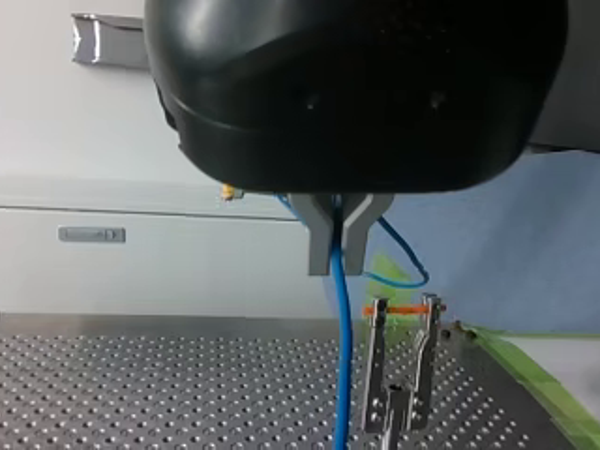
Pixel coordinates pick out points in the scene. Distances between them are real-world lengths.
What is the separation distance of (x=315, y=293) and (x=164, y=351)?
60.3cm

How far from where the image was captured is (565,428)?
47.7 cm

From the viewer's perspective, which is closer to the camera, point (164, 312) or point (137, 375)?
point (137, 375)

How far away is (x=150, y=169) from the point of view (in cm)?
129.8

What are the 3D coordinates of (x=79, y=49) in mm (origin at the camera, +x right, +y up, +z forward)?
(-466, 370, 1212)

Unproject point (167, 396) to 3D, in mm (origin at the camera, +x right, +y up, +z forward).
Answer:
(-110, -143, 470)

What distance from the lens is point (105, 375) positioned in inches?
19.62

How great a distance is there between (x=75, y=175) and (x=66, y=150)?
56 millimetres

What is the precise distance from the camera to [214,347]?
1.869 feet

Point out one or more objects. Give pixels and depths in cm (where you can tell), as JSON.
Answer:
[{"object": "perforated table", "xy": [120, 394], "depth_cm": 46.6}, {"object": "orange band", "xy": [398, 308]}, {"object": "small wall plate", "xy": [92, 233], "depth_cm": 105.6}, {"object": "clip post", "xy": [375, 366], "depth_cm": 24.7}]

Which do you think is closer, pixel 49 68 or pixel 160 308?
pixel 160 308

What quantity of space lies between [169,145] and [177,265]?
338mm

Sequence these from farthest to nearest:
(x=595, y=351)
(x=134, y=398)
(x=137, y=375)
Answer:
(x=595, y=351), (x=137, y=375), (x=134, y=398)

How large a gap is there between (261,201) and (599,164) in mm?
669

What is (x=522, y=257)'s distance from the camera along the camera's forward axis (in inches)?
37.46

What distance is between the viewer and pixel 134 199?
109.5cm

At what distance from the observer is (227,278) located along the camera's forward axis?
3.625 feet

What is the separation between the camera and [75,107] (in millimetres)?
1250
